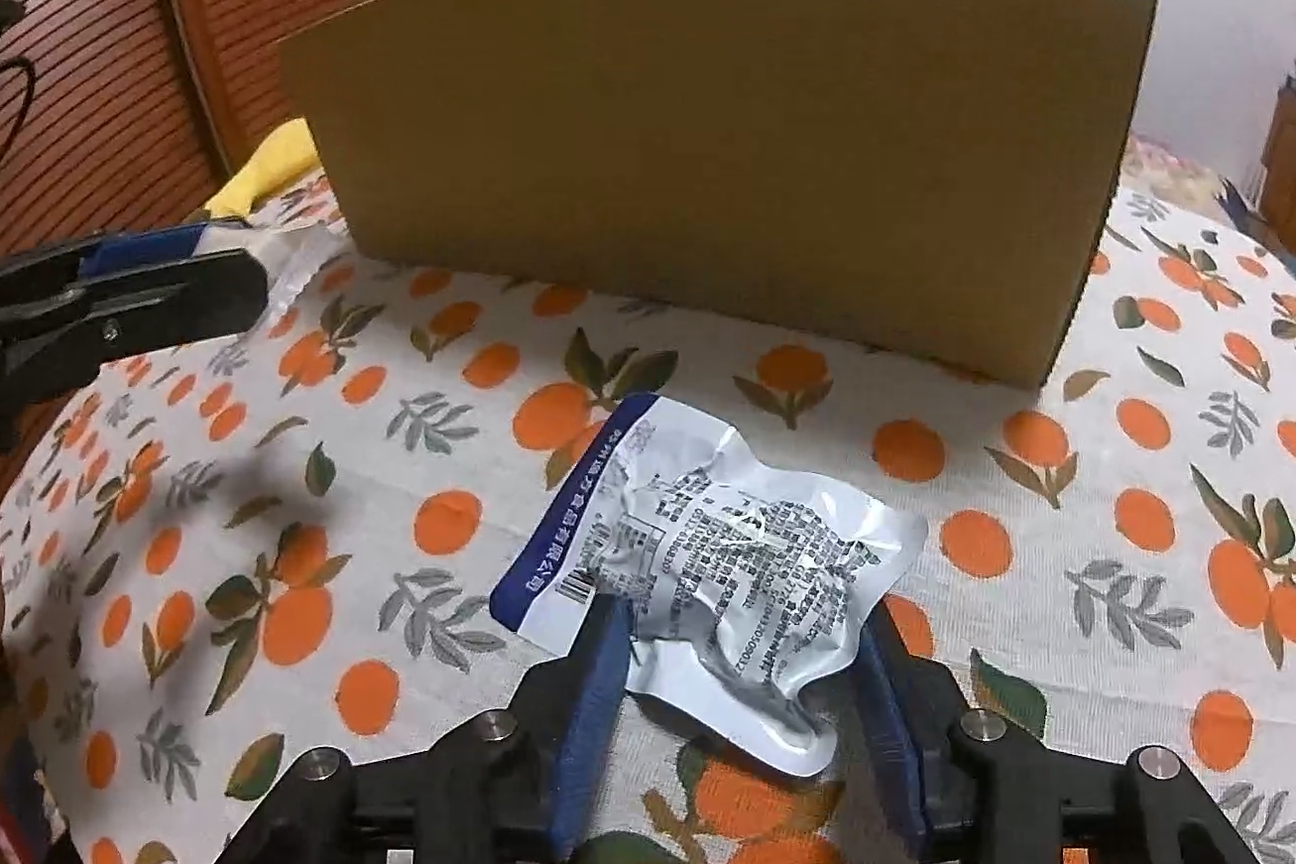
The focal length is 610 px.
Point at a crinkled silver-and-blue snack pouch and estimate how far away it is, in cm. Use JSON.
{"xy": [722, 560], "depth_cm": 11.8}
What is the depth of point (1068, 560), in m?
0.133
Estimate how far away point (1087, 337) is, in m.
0.187
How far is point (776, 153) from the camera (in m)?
0.143
